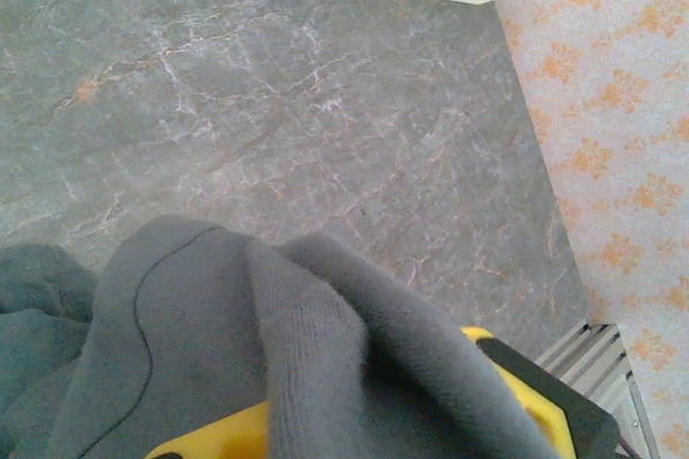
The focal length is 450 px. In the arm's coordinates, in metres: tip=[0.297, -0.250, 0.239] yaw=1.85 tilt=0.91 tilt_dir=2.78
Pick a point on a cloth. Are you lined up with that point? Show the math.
Cloth: at (354, 389)
Where the gripper would land, going straight down: (322, 397)
Error right in the picture ≈ -0.008 m (measured parallel to the ground, though from here the point appears right of the landing spot)
Error up in the picture ≈ 0.004 m
Picture right, in the arm's axes = (cos(yaw), sin(yaw)) = (cos(1.85), sin(1.85)) = (-0.276, 0.961)
Picture up, in the arm's axes = (-sin(yaw), cos(yaw)) = (-0.961, -0.276)
Move = error right × picture right + error up × picture up = -0.008 × (-0.276, 0.961) + 0.004 × (-0.961, -0.276) = (-0.002, -0.009) m
Goal = tip + move = (0.297, -0.250) + (-0.002, -0.009) = (0.295, -0.259) m
Distance to move = √((-0.002)² + (-0.009)²) = 0.009 m
Lined up (within 0.02 m)? 0.009 < 0.02, so yes
